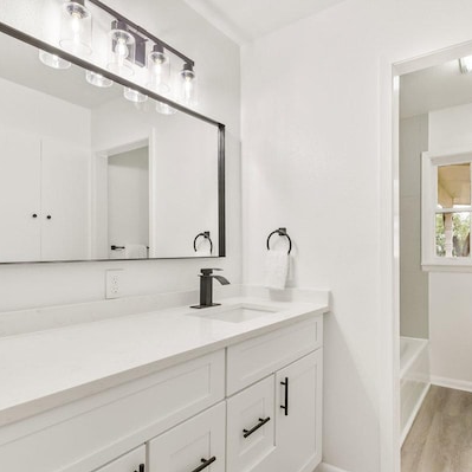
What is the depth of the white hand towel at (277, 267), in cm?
190.9
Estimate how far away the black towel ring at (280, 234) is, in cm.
195.0
